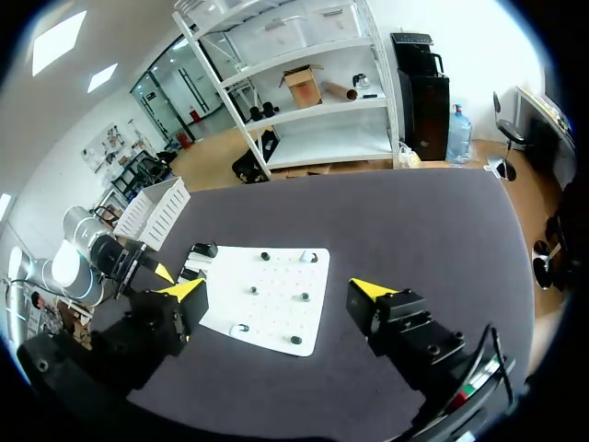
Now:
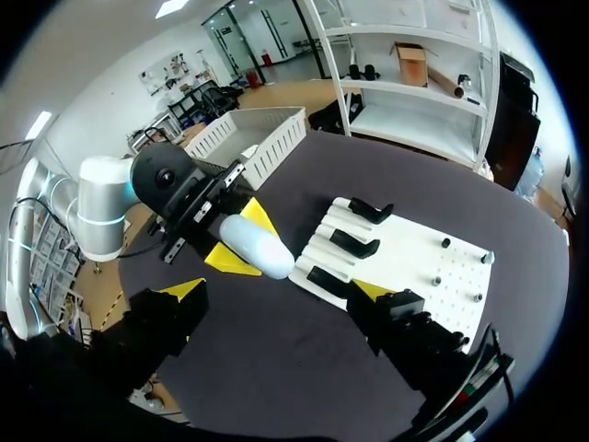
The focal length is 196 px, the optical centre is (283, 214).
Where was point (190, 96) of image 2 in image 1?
[129, 169]
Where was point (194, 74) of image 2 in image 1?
[130, 144]
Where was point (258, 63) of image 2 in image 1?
[185, 123]
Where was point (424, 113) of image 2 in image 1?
[335, 126]
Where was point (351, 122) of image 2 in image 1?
[267, 160]
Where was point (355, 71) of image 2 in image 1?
[256, 112]
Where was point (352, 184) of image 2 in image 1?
[208, 230]
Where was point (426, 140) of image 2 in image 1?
[339, 152]
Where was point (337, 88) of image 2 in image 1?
[244, 134]
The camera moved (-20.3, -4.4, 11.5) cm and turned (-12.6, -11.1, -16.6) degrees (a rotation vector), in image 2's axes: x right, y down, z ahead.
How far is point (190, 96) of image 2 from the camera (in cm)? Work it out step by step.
In image 1: (129, 169)
Lens distortion: too large to triangulate
Estimated depth ≈ 254.0 cm
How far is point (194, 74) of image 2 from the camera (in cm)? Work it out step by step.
In image 1: (130, 144)
Lens distortion: too large to triangulate
Estimated depth ≈ 297.0 cm
